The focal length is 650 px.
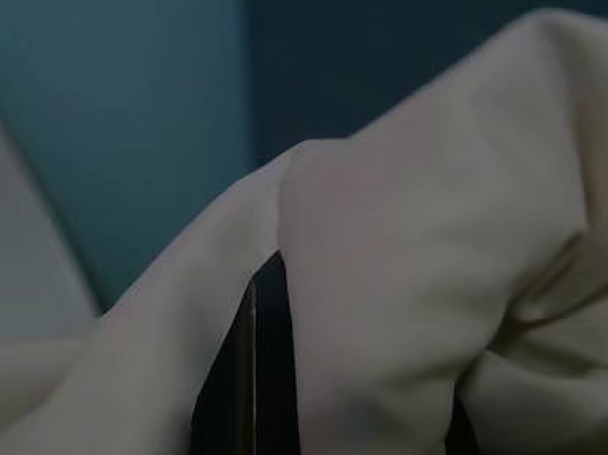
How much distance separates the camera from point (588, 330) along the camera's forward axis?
90mm

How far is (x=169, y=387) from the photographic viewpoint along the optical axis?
0.09m

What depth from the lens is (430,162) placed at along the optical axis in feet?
0.26

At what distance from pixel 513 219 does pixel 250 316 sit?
0.107 feet

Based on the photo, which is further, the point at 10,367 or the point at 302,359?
the point at 10,367

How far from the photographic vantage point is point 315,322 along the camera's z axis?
0.232 feet

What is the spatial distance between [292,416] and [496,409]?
0.101 ft

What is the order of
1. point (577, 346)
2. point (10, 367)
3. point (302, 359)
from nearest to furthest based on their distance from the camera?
point (302, 359) → point (577, 346) → point (10, 367)

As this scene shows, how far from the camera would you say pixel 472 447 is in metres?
0.07

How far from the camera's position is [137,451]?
8.0 cm

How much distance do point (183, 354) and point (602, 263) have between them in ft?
0.19

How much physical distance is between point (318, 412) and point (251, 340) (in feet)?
0.04

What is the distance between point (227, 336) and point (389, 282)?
0.02m

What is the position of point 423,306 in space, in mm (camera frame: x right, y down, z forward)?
(12, 8, 70)

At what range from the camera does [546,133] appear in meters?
0.08

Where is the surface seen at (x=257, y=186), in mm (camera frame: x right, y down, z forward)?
(-9, -8, 122)

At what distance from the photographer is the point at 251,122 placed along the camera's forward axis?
627 mm

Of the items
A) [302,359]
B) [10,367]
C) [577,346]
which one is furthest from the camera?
[10,367]

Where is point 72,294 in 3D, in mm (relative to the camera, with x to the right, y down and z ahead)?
(-218, 63, 599)

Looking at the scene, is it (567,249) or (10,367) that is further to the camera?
(10,367)

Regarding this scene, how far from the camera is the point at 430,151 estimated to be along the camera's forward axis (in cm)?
8.0

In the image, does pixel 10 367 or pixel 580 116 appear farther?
pixel 10 367
